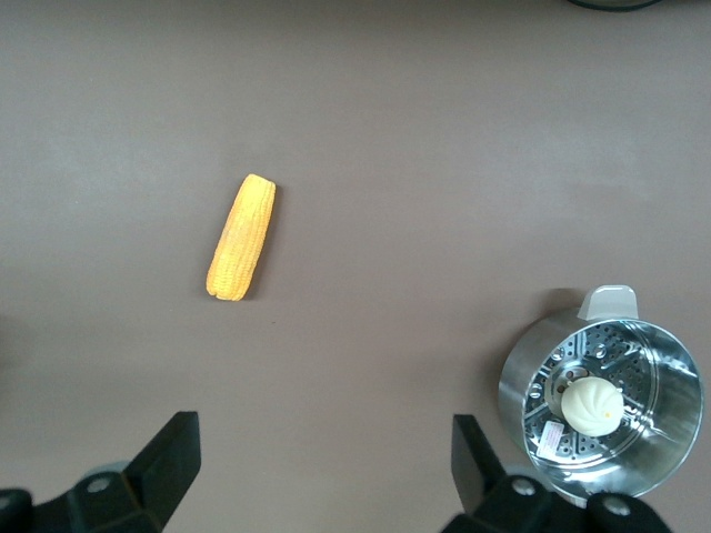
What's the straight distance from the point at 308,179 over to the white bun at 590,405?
Around 47.1 cm, point to point.
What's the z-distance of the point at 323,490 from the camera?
About 59.2 cm from the camera.
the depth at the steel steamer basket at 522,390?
It's 52.4 cm away.
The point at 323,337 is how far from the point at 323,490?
About 21.8 cm, straight-line.
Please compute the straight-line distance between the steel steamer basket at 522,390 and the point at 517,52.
It comes to 42.6 cm.
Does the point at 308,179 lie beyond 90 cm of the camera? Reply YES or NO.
NO
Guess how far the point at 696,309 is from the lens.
The point at 696,309 sits about 60.3 cm away.
